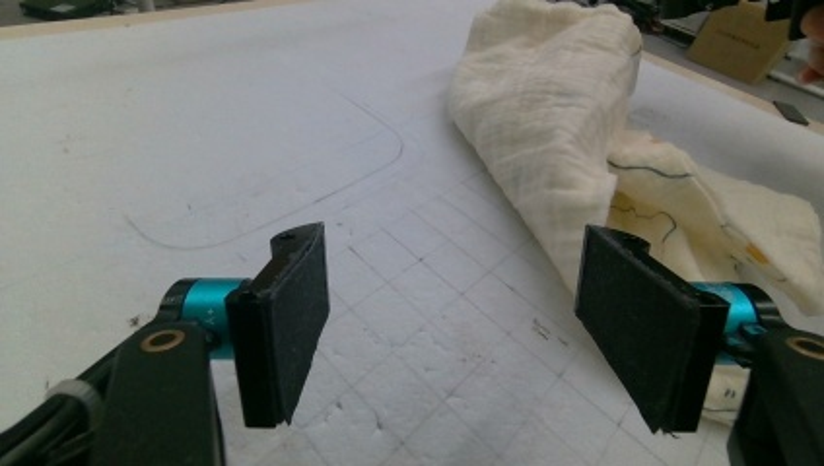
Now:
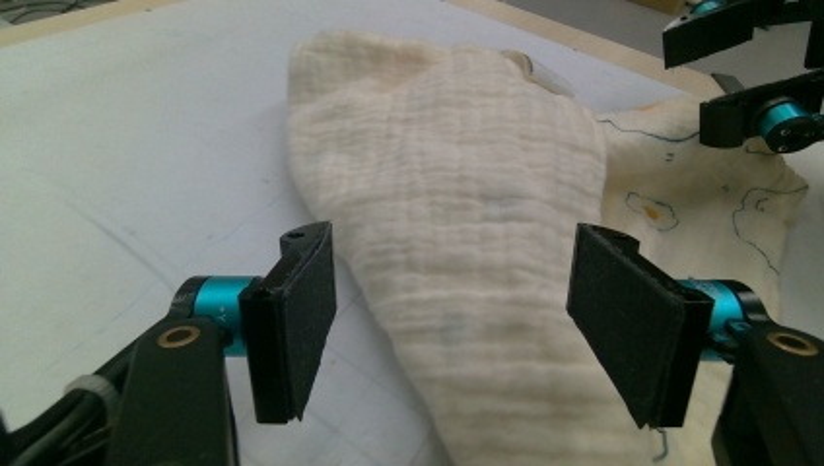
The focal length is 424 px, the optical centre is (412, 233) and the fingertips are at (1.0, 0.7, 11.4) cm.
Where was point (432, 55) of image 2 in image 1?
[575, 16]
